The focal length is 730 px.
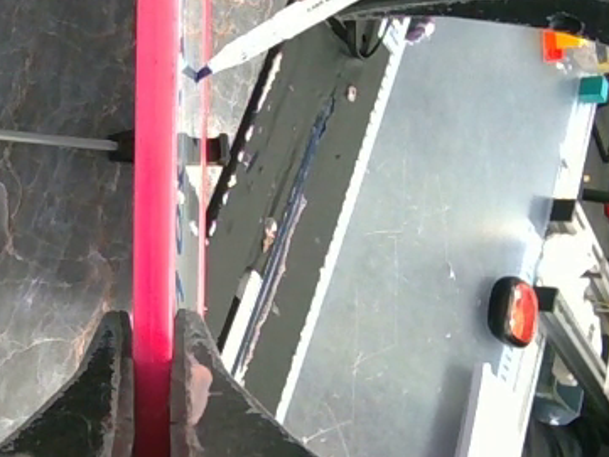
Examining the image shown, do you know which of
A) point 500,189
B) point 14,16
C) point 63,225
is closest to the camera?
point 14,16

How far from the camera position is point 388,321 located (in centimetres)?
60.4

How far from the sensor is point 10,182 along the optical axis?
31.2 cm

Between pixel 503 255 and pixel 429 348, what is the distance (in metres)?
0.18

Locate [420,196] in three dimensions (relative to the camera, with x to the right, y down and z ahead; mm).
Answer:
(93, -27, 641)

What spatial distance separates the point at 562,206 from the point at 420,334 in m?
0.34

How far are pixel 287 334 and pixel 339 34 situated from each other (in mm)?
213

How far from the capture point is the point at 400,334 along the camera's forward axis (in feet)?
2.03

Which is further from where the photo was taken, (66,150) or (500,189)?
(500,189)

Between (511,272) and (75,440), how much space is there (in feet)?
2.54

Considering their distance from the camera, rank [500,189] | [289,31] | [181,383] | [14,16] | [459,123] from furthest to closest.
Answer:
[500,189] → [459,123] → [14,16] → [289,31] → [181,383]

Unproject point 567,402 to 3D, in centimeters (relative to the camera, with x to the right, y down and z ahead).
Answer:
(33.0, 22.4, 101.4)

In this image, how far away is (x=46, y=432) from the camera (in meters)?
0.08

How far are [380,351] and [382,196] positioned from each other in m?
0.12

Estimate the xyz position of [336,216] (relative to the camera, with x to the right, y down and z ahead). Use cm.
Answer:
(2.0, -0.8, 53.5)

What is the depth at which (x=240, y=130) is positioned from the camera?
446 mm

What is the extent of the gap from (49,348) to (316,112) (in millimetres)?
258

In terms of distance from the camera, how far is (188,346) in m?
0.12

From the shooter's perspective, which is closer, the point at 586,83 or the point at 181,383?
the point at 181,383

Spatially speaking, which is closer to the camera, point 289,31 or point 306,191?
point 289,31

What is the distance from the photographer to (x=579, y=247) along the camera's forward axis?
898mm

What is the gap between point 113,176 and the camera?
363mm

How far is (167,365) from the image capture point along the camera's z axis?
0.11 metres
